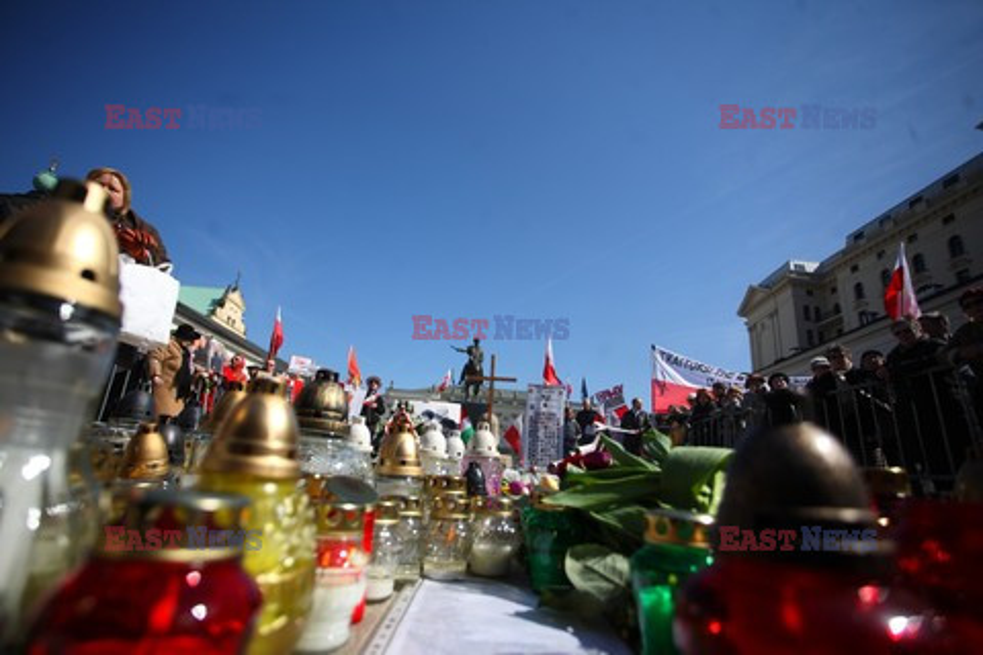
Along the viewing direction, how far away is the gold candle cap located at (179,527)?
Looks like 0.264 m.
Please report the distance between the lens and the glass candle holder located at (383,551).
Depth: 0.594 m.
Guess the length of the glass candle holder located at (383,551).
Approximately 0.111 m.
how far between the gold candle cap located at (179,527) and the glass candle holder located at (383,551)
0.363 m
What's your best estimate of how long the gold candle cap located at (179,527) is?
Roughly 0.078 m at its longest.
